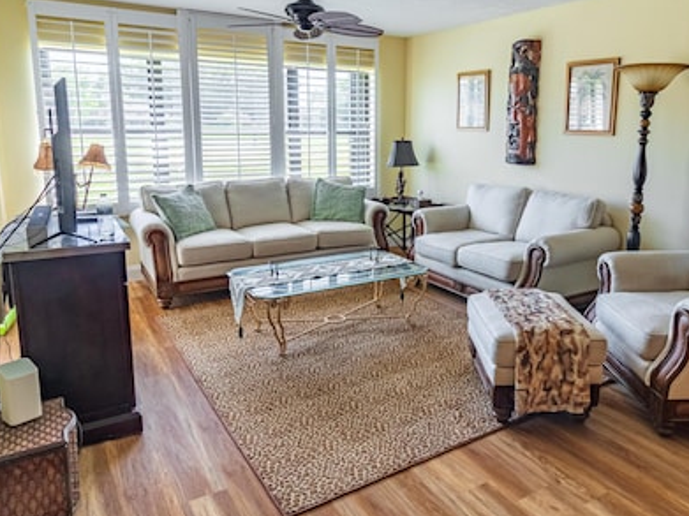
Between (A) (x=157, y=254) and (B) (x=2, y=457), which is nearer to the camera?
(B) (x=2, y=457)

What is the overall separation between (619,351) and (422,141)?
3.84 m

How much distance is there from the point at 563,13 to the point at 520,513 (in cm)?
383

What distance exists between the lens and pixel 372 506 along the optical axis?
85.9 inches

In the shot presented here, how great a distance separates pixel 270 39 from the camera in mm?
5374

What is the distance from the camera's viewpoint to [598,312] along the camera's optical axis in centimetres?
314

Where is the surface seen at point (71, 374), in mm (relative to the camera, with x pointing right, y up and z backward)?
(-1176, -499, -2582)

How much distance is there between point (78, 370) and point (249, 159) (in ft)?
10.9

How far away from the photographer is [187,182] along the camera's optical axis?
533 cm

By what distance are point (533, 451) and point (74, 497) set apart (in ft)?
6.10

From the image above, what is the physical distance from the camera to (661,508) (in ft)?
6.79

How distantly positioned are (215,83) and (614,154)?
3.57 meters

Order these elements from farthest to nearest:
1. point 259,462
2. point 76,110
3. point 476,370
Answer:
point 76,110
point 476,370
point 259,462

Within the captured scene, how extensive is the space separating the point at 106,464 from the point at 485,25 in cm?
464

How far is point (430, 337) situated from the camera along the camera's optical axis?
3.76 meters

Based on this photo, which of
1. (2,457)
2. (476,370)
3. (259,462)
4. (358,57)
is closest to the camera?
(2,457)

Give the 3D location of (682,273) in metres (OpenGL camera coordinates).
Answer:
(2.05, -0.10, -3.18)

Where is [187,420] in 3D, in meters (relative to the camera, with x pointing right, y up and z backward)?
(-0.75, -0.79, -2.86)

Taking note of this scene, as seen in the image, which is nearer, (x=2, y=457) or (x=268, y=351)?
(x=2, y=457)

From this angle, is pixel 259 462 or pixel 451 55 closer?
pixel 259 462

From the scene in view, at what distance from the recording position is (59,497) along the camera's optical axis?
2.08 metres

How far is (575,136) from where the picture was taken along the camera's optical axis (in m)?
4.33

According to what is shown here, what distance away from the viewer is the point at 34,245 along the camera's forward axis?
248 cm
